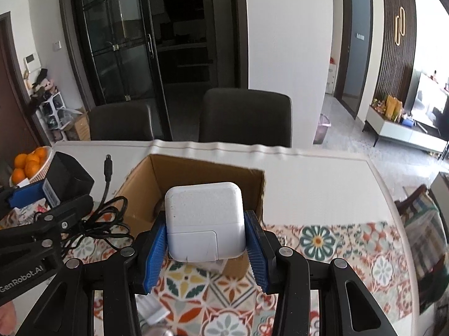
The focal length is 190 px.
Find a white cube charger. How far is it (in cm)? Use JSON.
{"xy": [204, 215], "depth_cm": 10.1}
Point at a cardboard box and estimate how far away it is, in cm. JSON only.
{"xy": [157, 173], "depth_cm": 41.8}
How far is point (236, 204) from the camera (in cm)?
10.3
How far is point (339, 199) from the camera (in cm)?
42.7
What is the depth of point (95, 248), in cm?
38.2
